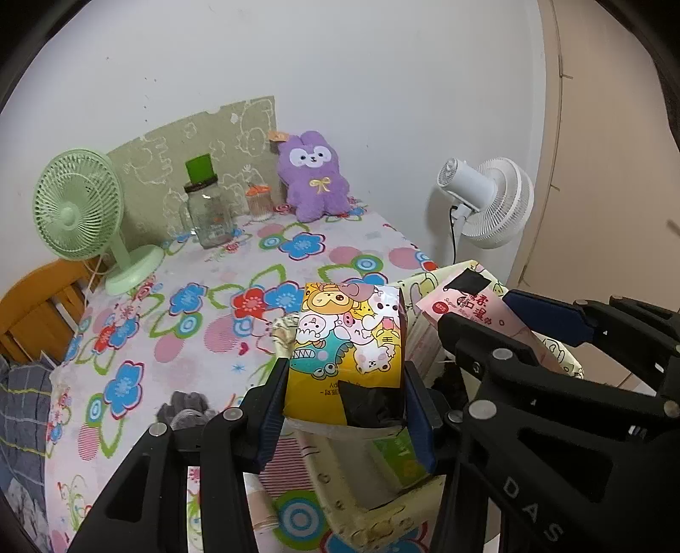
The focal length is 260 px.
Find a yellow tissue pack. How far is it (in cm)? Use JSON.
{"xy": [350, 337], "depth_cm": 11.3}
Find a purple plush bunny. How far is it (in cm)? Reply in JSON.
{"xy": [308, 163], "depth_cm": 49.0}
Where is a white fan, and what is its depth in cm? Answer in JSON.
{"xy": [492, 195], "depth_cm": 59.3}
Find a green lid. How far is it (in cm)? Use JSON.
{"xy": [199, 167], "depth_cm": 38.7}
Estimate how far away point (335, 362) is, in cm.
10.3
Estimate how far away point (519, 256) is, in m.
1.08
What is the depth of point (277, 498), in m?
0.17
